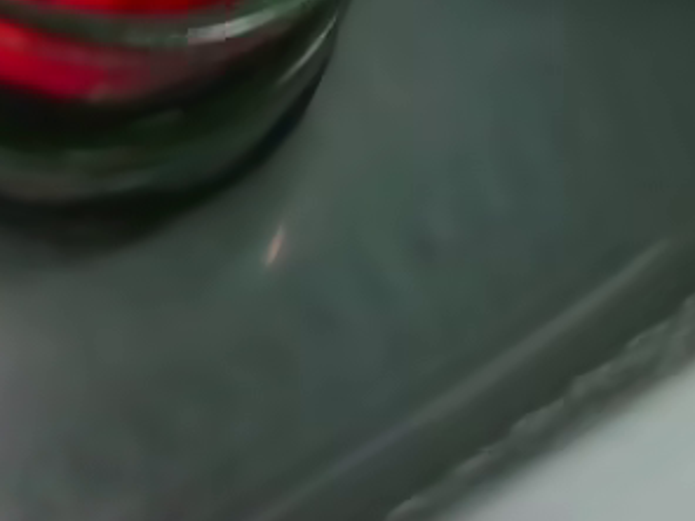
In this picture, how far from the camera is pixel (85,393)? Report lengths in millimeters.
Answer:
219 mm
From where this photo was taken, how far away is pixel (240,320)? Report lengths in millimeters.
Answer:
224 mm
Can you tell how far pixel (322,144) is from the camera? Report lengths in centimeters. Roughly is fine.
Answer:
23 cm
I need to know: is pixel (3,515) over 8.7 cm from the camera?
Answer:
yes
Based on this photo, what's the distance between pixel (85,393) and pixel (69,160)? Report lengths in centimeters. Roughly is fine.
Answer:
5 cm
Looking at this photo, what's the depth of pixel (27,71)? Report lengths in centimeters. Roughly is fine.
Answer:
15 cm
